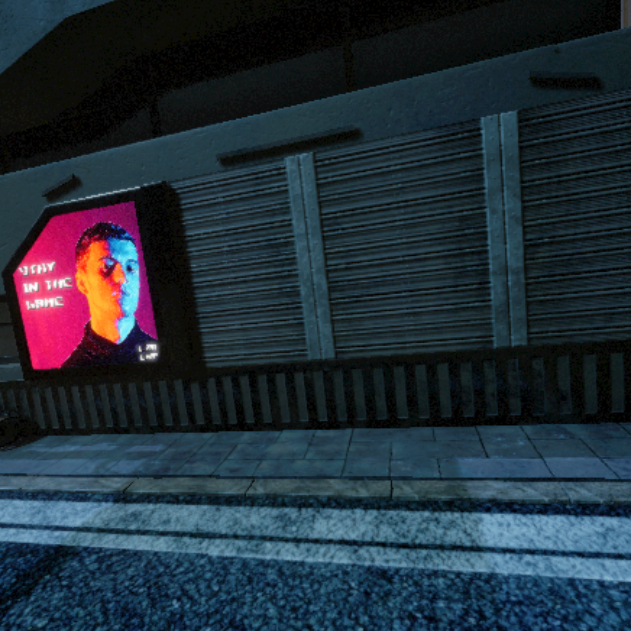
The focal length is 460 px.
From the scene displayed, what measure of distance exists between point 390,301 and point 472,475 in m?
1.86

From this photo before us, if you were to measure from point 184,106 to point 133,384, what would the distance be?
3916mm

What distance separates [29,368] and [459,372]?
17.7 ft

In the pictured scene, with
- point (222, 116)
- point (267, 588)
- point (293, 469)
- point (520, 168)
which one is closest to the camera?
point (267, 588)

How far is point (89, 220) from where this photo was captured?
5480 millimetres

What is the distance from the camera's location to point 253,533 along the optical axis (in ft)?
11.1

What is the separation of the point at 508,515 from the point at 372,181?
3219 millimetres

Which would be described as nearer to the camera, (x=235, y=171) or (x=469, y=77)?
(x=469, y=77)

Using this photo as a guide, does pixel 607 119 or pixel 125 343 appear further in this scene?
pixel 125 343

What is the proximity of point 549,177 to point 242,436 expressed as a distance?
4.05 metres

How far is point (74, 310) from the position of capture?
568 cm

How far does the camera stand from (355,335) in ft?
16.6

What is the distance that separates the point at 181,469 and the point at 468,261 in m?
3.53

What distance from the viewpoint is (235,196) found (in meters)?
5.08

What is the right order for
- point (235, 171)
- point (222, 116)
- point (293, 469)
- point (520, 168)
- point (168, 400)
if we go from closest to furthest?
point (293, 469) < point (520, 168) < point (235, 171) < point (168, 400) < point (222, 116)

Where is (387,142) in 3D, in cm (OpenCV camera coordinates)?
(67, -169, 476)

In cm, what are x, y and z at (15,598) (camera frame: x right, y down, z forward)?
(-201, 189, 279)

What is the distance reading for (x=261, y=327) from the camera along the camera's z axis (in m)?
5.23

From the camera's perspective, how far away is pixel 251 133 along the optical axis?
16.5 feet

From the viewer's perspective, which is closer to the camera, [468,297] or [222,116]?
[468,297]

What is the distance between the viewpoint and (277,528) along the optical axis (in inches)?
134

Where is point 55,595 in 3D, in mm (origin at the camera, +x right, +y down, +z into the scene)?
(-1723, 1857, 2797)

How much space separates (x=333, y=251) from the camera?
499cm
